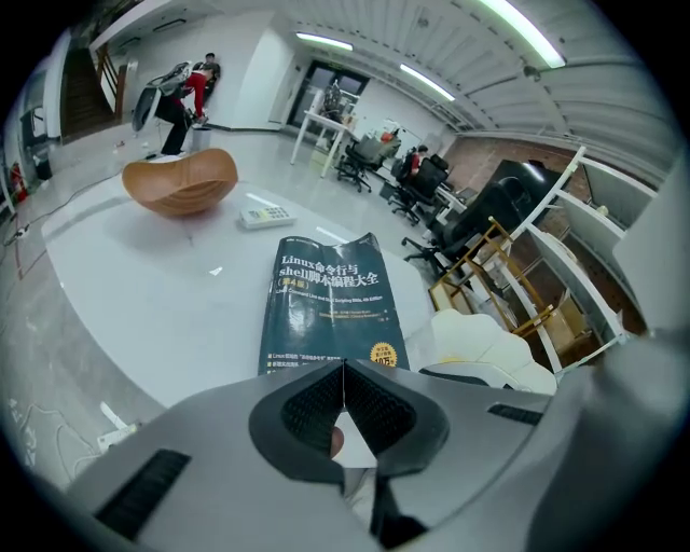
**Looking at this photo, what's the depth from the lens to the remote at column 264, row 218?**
around 30.1 centimetres

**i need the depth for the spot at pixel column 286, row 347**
around 15.5 centimetres

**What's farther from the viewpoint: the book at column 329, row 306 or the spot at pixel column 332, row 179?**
the spot at pixel column 332, row 179

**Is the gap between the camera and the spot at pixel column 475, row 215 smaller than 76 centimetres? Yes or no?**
no

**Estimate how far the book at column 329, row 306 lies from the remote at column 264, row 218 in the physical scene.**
around 23.0 centimetres

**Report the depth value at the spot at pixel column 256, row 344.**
around 18.0 centimetres

